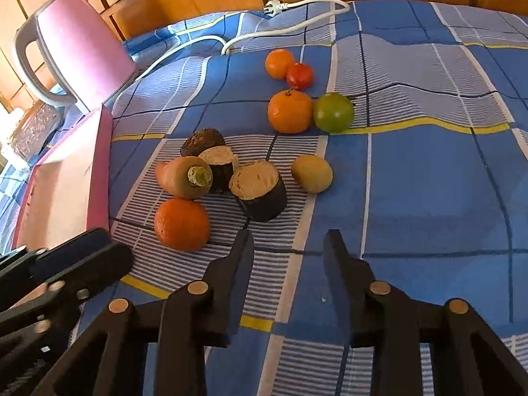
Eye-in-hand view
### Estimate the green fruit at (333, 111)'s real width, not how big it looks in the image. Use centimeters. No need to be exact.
Probably around 3 centimeters.

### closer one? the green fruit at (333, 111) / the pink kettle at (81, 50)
The green fruit is in front.

